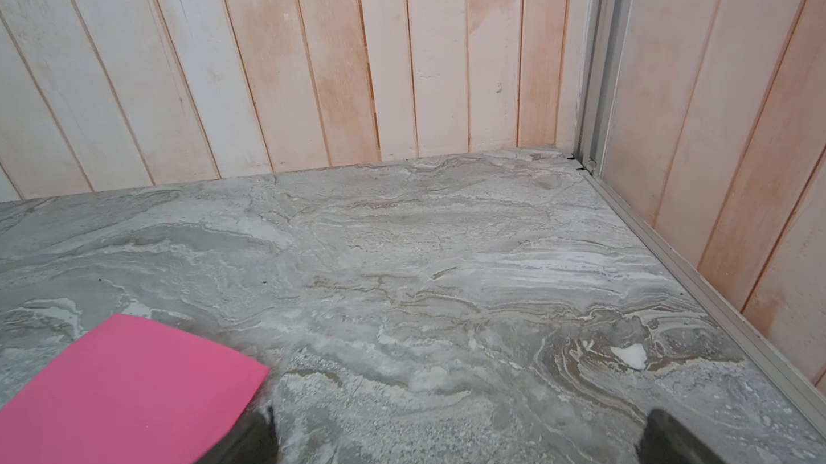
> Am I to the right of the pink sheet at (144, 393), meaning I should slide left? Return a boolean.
True
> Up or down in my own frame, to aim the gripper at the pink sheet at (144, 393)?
Go down.
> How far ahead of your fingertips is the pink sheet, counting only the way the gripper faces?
10 cm more.
